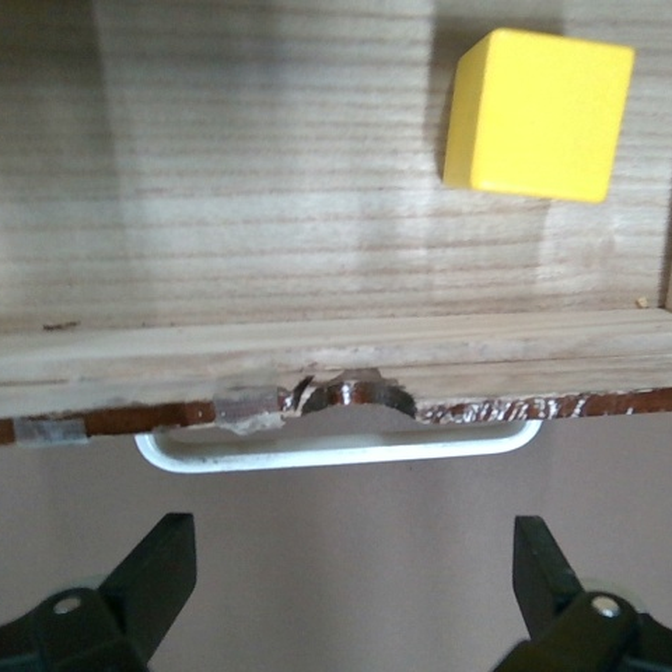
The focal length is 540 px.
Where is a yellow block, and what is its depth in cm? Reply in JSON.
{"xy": [538, 115], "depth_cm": 17.6}
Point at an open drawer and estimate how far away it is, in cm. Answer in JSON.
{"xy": [357, 364], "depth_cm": 20.4}
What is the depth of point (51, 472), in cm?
35.1
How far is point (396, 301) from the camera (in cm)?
23.7
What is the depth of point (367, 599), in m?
0.40
